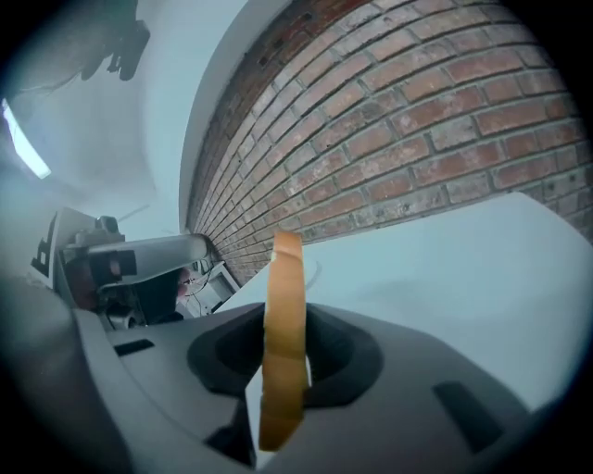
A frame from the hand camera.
**am i right that the spot at pixel (288, 159) is further from camera than the spot at pixel (257, 232)
Write 1 for yes and 0 for no.**
0

**The spot at pixel (185, 141) and the spot at pixel (333, 126): which is further from the camera?**
the spot at pixel (185, 141)

**Camera-to-spot at pixel (257, 172) range?**
50.5 centimeters

**Determine whether the spot at pixel (311, 123) is positioned at a distance of less than 67 centimeters from the camera. Write 1 for yes and 0 for no.**
1

**From where this photo was taken, how far away is the spot at pixel (208, 119)?**
44.4 centimeters

